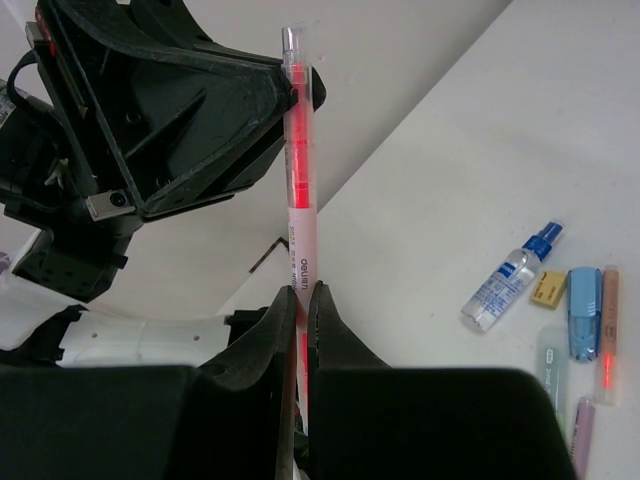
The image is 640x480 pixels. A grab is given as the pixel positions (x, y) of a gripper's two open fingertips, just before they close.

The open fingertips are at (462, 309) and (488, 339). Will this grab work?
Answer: No

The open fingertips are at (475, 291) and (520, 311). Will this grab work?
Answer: Yes

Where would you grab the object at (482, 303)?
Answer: [[499, 255], [531, 316]]

